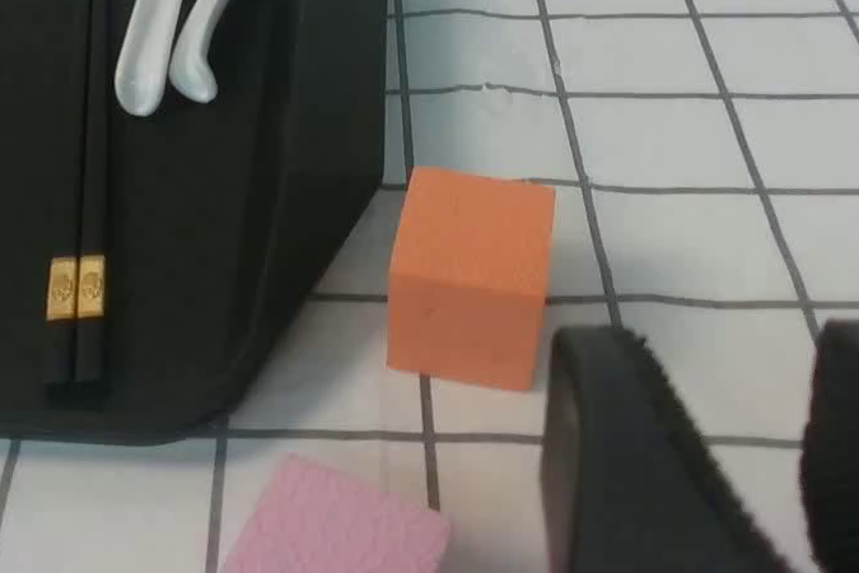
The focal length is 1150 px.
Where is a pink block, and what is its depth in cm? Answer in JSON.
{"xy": [337, 522], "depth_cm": 21.9}
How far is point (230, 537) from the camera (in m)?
0.25
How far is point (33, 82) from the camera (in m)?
0.37
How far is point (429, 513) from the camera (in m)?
0.22
